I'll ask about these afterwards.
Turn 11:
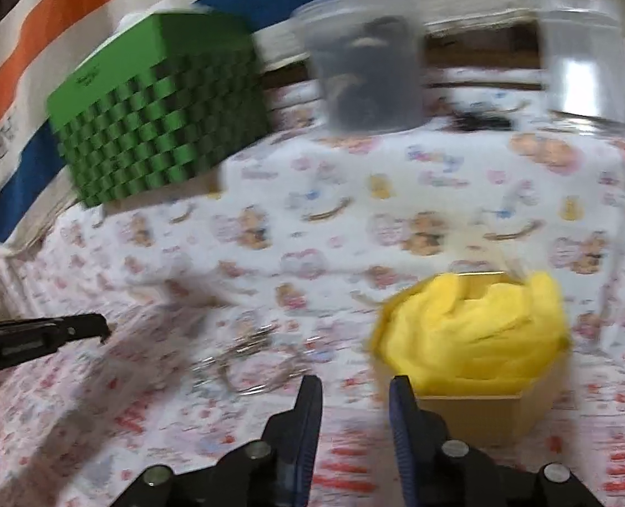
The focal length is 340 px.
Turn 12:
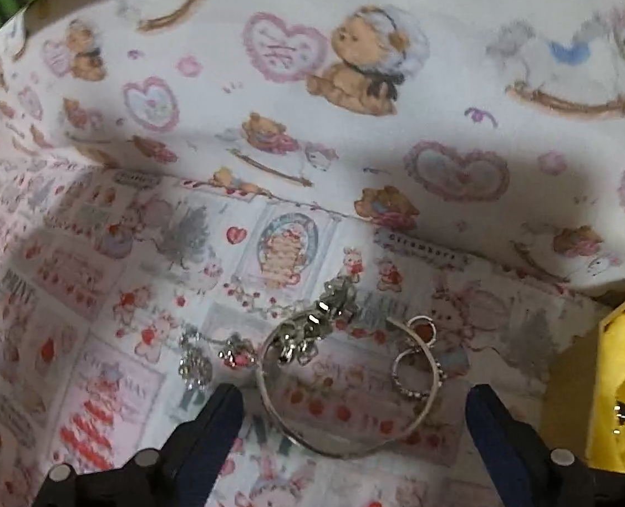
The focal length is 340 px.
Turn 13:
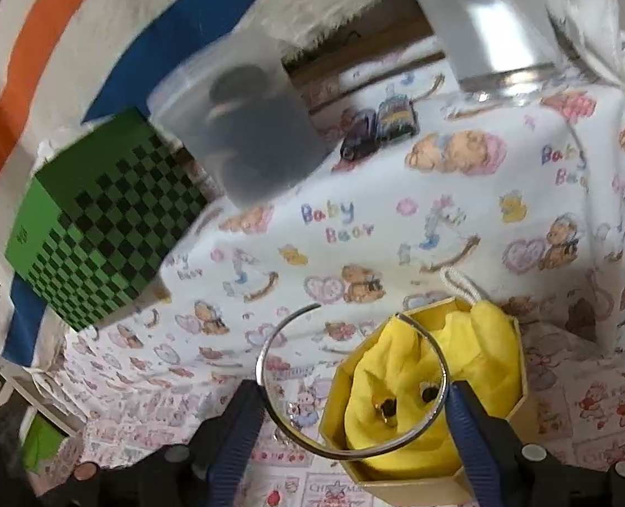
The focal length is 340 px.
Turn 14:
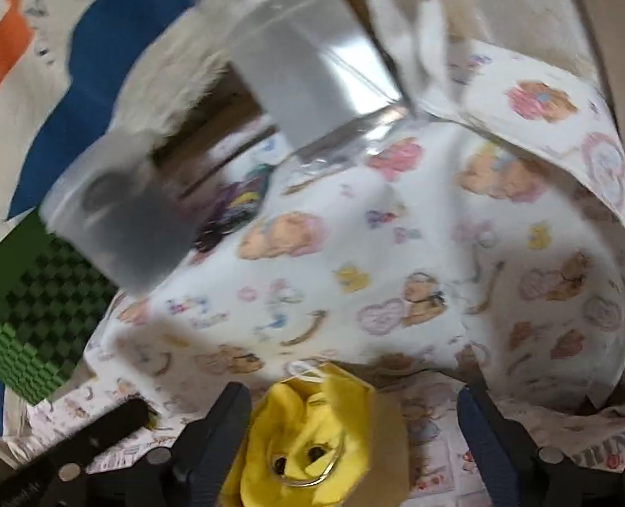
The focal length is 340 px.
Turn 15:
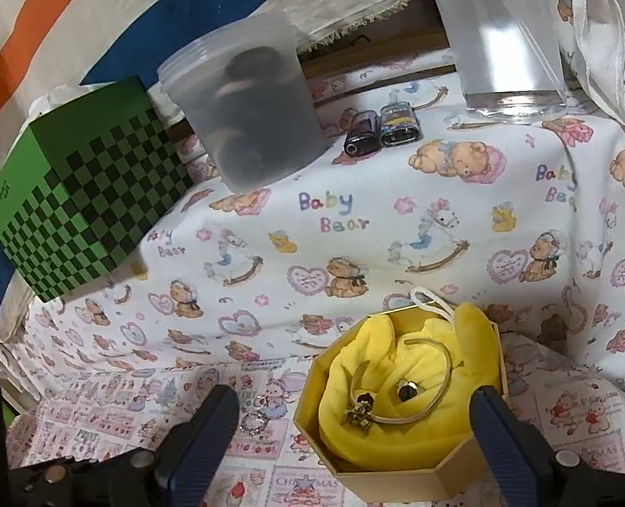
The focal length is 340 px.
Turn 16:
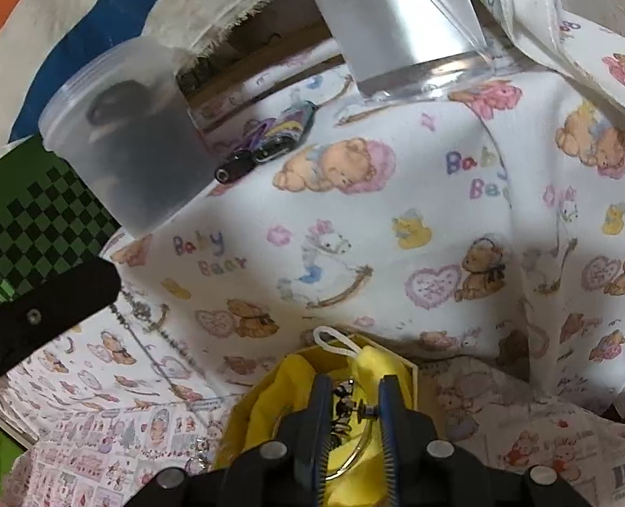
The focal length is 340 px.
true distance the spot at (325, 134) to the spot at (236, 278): 3.2 inches
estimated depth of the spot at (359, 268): 6.0 inches
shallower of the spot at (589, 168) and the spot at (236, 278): the spot at (589, 168)
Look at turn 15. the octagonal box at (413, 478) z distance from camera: 4.7 inches
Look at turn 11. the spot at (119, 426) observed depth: 8.6 inches
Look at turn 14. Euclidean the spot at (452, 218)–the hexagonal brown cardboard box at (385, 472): 5.0 inches
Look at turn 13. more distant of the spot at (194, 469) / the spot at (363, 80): the spot at (363, 80)
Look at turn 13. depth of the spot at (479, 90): 6.7 inches
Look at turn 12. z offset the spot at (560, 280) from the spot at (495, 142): 1.5 inches
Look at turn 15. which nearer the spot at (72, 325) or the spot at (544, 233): the spot at (544, 233)
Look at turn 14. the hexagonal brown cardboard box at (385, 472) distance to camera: 5.4 inches
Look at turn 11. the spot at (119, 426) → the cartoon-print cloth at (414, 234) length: 10.9 inches
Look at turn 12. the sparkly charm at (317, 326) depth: 5.3 inches
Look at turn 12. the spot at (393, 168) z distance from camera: 4.8 inches
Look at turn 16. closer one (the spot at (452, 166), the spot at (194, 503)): the spot at (194, 503)
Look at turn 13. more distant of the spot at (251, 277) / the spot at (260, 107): the spot at (251, 277)
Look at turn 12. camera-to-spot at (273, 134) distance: 5.0 inches
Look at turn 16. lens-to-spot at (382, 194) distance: 5.2 inches
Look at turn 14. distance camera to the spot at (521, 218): 5.8 inches
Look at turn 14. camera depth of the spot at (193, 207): 11.1 inches
